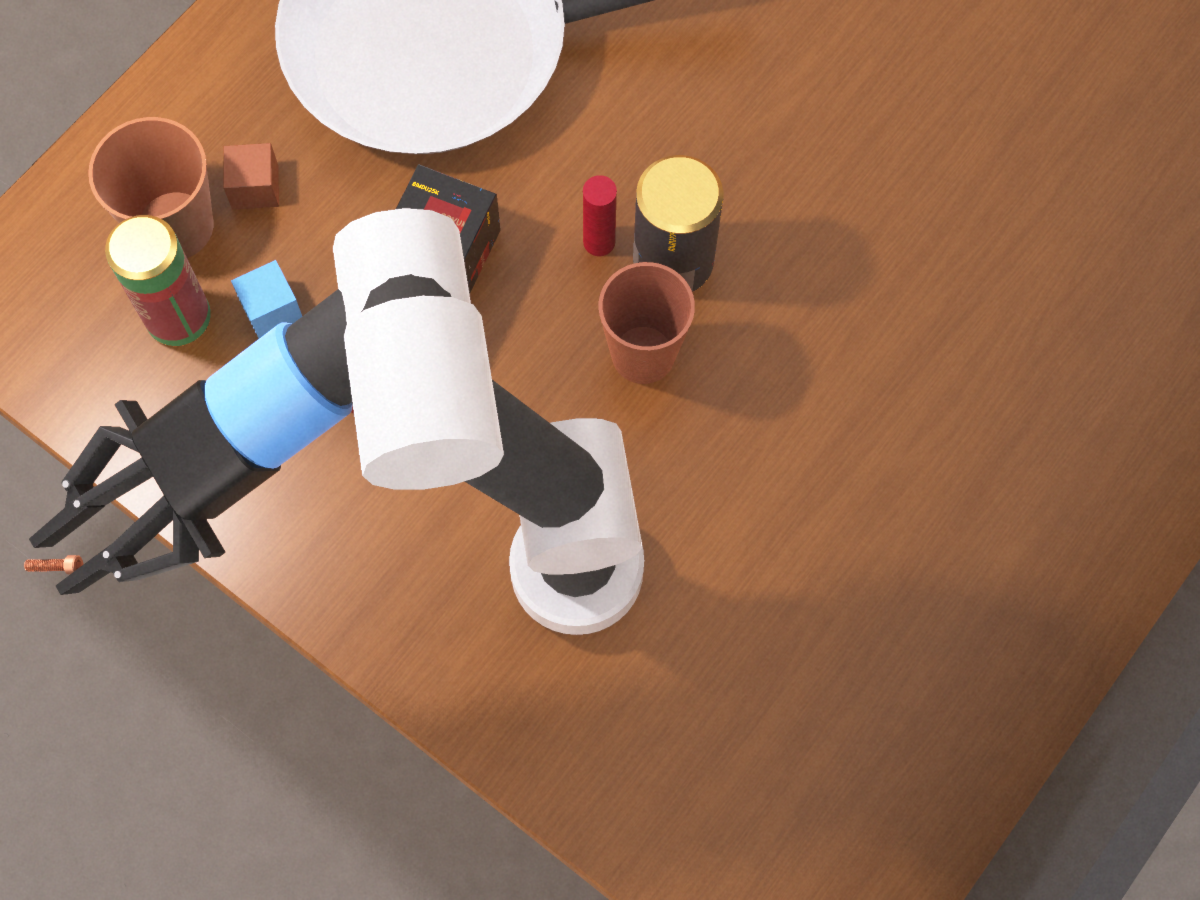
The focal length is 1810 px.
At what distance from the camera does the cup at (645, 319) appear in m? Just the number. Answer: 1.44
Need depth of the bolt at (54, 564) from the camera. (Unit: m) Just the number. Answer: 1.16
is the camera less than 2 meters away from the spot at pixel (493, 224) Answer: Yes.
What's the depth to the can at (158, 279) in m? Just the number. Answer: 1.34
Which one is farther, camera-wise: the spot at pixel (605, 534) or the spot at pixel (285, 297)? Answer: spot at pixel (285, 297)
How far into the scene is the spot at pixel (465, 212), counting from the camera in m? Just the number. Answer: 1.42
